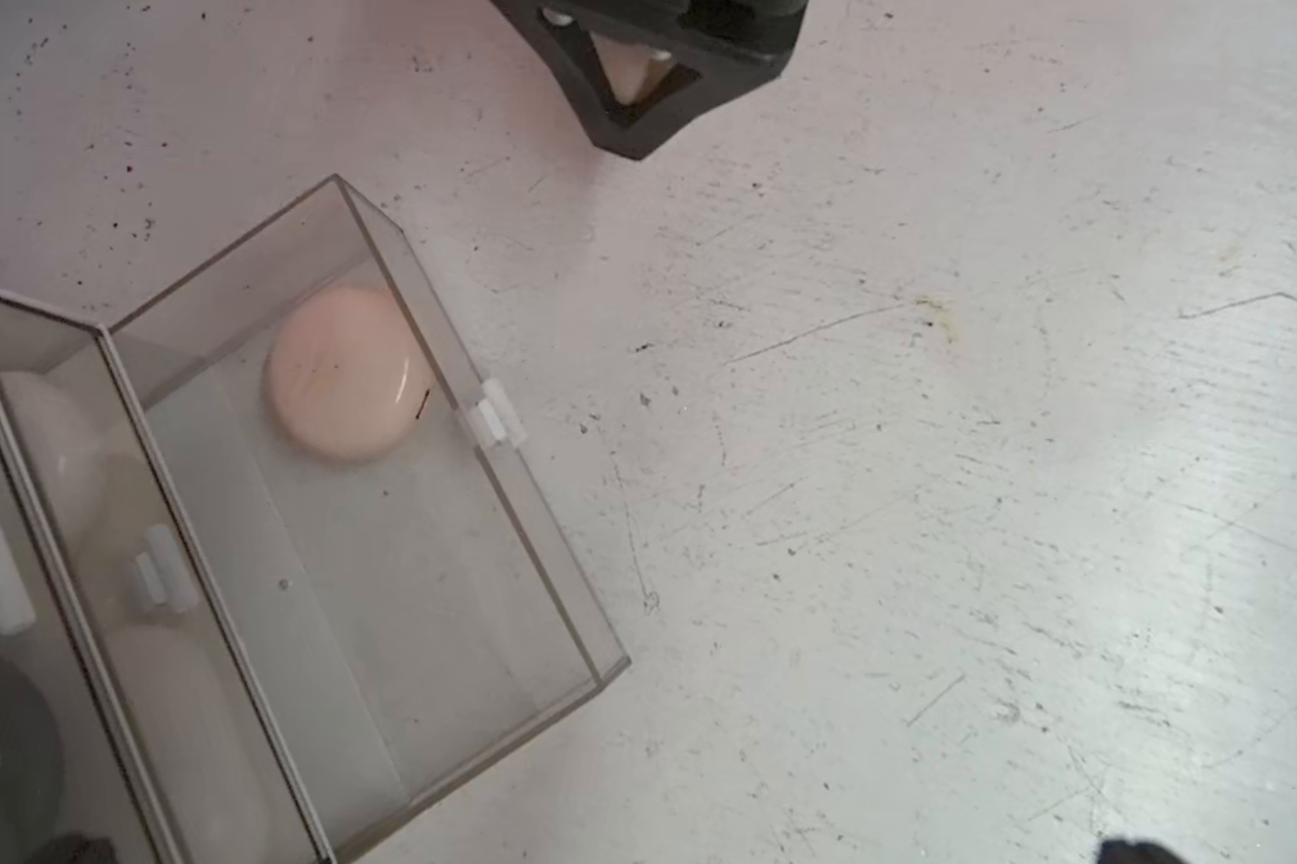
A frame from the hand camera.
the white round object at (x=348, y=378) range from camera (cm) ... 29.0
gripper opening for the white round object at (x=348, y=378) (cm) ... 4.9
